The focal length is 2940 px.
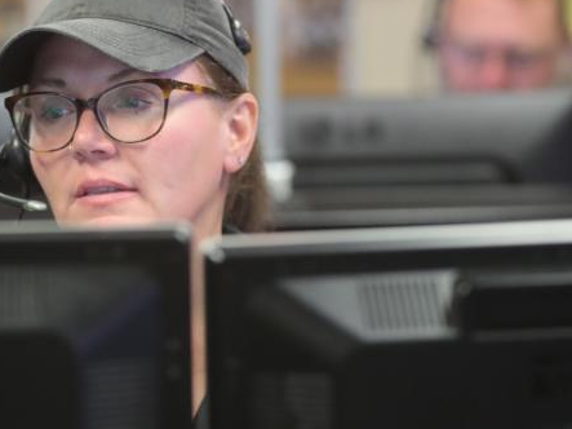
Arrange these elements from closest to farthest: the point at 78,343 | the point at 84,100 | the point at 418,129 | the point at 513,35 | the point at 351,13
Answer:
the point at 78,343, the point at 84,100, the point at 418,129, the point at 513,35, the point at 351,13

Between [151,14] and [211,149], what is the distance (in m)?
0.15

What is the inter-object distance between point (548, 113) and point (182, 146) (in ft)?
4.89

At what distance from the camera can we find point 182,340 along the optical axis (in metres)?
1.79

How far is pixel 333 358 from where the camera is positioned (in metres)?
1.77

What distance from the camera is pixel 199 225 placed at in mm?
2723

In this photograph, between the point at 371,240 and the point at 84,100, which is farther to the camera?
the point at 84,100

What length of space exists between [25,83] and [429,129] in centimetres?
135

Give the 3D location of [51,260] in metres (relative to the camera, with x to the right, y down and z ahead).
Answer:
(-0.14, 0.03, 1.78)

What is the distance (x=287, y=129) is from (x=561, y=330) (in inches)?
91.7

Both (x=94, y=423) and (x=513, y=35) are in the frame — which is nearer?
(x=94, y=423)

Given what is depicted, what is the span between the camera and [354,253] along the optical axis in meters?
1.80

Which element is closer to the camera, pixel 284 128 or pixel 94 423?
pixel 94 423

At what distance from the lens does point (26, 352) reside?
5.76ft

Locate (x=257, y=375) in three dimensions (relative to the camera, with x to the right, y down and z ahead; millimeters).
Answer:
(-17, 96, 1767)

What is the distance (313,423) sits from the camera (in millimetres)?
1771

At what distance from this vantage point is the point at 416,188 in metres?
4.03

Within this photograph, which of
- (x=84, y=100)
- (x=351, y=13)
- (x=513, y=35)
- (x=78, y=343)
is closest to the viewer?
(x=78, y=343)

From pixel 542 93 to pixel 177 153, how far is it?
1571mm

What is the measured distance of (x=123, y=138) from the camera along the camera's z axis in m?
2.59

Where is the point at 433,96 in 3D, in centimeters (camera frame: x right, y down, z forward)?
(20, -16, 408)

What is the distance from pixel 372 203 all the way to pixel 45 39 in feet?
2.14

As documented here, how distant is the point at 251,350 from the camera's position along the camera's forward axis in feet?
5.78
